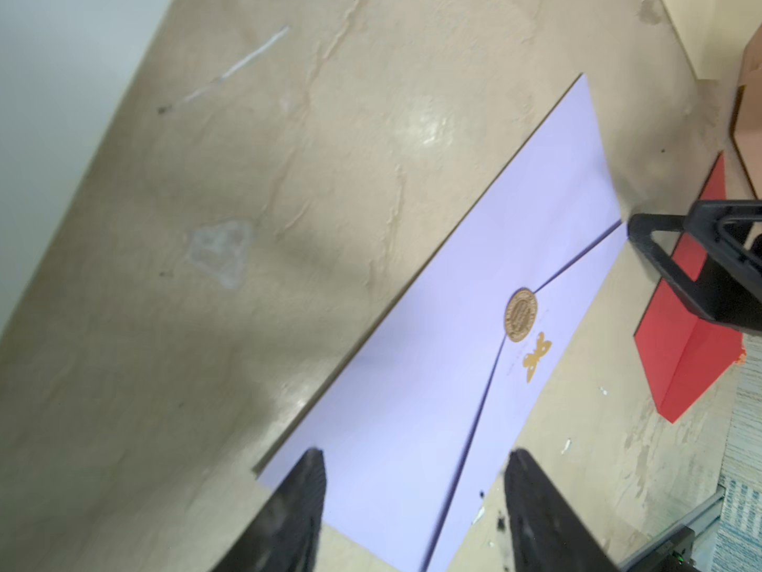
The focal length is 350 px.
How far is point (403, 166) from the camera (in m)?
0.125
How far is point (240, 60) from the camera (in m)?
0.091
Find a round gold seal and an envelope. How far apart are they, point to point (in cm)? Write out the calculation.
Round gold seal: at (522, 309), depth ≈ 17.7 cm
Envelope: at (417, 419), depth ≈ 14.3 cm
Gap in the image plane ≈ 6.5 cm
Depth gap = 17.7 − 14.3 = 3.4 cm
Distance = √(gap in the image plane² + depth gap²) = √(6.5² + 3.4²) = 7.3 cm
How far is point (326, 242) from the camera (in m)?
0.111
